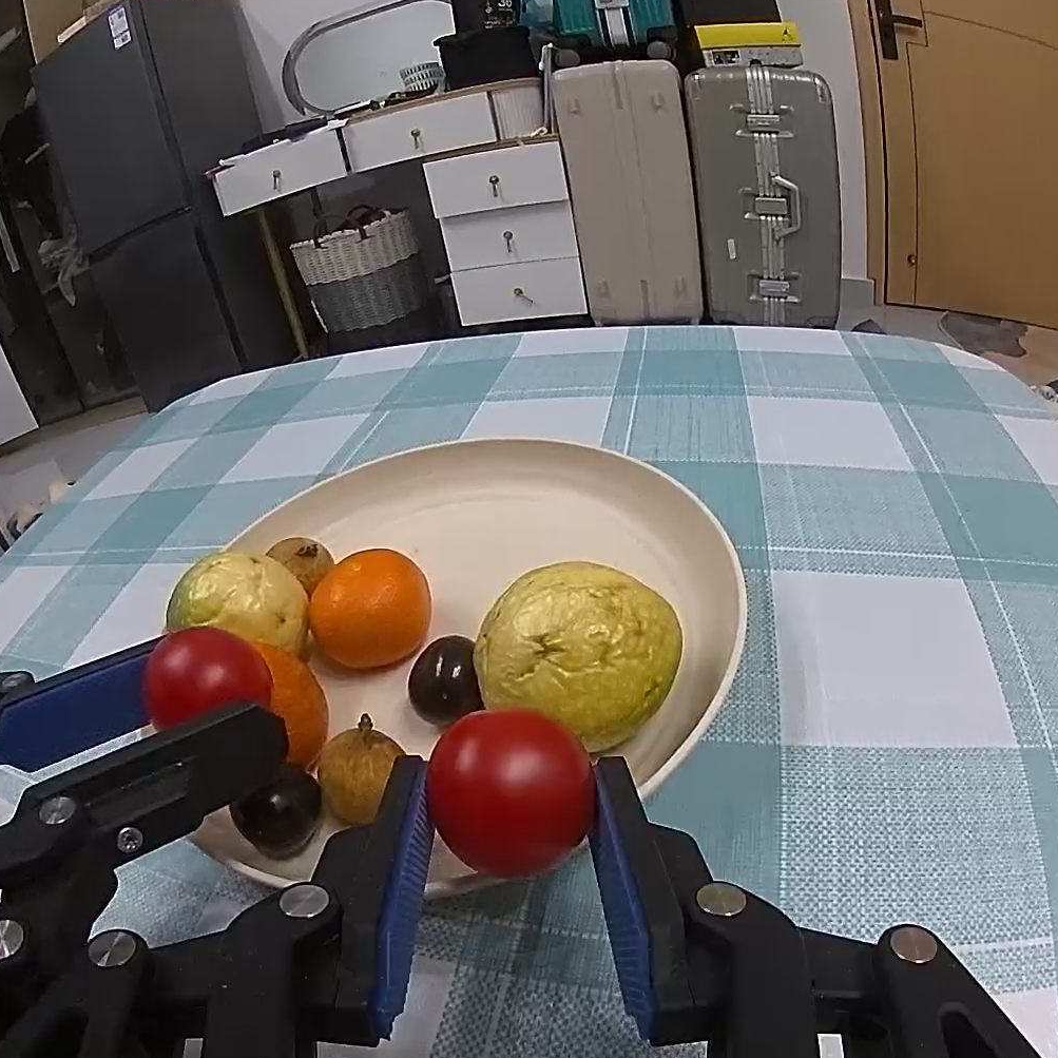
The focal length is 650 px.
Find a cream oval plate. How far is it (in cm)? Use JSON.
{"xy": [480, 513], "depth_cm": 26.2}
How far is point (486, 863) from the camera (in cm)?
10.6
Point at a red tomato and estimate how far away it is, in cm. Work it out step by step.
Position in the image: (510, 778)
Endpoints: (426, 793), (593, 793)
Size in pixels = 593 − 426 = 167 px
Real size ≈ 2.8 cm
Depth = focal length × real size / size in pixels = 650 × 2.8 / 167 = 10.9 cm
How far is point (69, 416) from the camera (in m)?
2.595
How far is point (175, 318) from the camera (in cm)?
191.1
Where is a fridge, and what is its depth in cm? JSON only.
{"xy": [152, 241], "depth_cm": 169.7}
